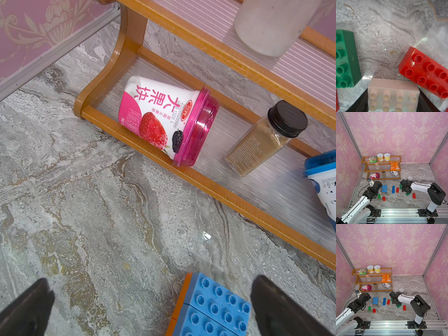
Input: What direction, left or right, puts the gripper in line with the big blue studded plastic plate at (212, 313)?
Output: Right
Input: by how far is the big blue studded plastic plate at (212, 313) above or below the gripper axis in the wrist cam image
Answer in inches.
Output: 4.8 inches down
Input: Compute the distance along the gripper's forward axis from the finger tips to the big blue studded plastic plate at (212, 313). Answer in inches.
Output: 2.3 inches
